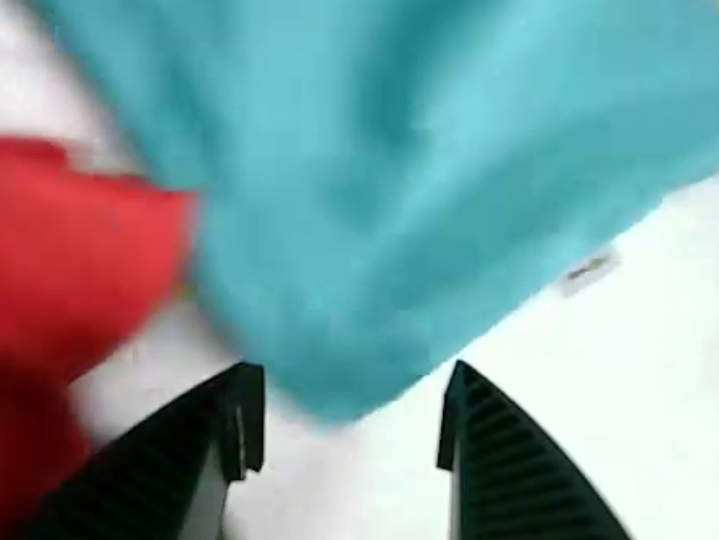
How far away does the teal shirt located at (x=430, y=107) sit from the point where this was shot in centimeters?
14.6 centimetres

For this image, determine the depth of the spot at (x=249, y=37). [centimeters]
13.7 centimetres

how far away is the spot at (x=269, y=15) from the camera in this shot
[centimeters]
13.5 centimetres

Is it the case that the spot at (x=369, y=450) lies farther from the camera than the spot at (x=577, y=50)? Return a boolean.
True

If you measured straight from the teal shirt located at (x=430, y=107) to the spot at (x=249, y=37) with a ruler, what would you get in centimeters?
3.7 centimetres

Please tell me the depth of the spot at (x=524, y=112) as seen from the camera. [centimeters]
15.1 centimetres

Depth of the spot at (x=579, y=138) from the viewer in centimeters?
15.4 centimetres

